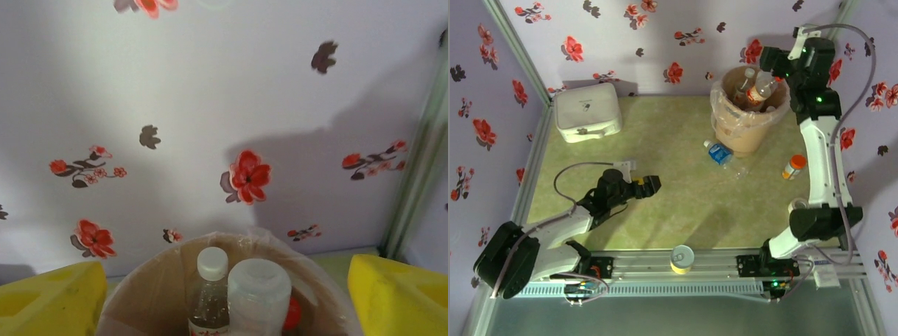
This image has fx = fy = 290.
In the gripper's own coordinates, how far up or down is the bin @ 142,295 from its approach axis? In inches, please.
7.3 in down
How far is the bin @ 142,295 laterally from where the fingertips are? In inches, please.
3.4 in to the left
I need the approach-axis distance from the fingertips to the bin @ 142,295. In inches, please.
roughly 5.7 in
